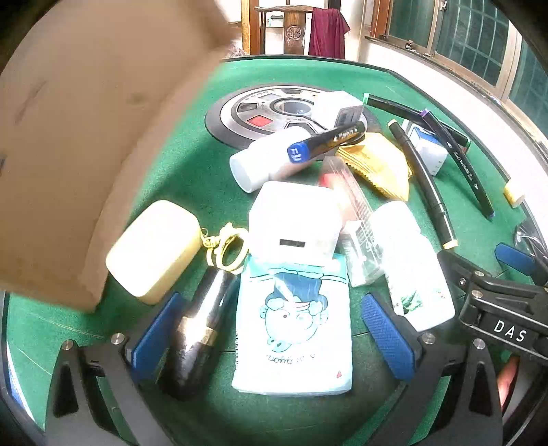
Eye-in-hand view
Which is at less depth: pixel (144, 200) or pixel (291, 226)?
pixel (291, 226)
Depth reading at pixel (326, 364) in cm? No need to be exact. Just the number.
8
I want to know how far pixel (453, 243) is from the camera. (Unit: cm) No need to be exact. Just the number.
12
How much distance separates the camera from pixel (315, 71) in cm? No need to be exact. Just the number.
37
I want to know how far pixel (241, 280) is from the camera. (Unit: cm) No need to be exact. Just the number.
11
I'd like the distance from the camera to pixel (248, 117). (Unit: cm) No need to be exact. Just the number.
23
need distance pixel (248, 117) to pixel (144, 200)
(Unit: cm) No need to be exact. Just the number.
15
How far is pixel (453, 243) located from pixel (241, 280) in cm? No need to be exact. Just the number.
16
